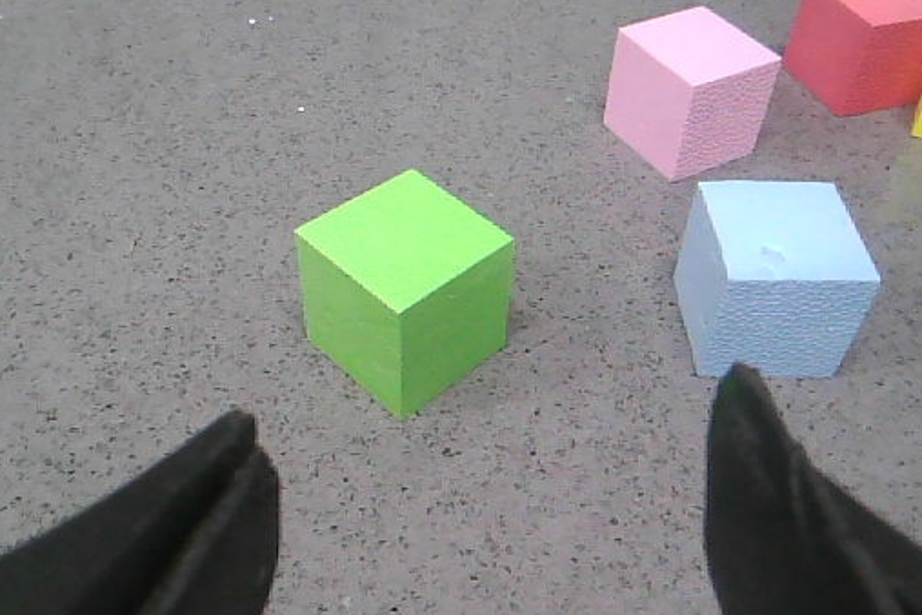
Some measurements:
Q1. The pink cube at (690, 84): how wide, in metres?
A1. The pink cube at (690, 84): about 0.085 m.

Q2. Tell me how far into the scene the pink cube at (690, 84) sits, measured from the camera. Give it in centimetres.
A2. Roughly 44.1 cm from the viewpoint.

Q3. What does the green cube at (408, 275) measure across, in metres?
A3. 0.090 m

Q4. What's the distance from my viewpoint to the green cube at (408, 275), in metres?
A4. 0.325 m from the camera.

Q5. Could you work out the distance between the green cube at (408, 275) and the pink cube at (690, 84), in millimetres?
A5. approx 196 mm

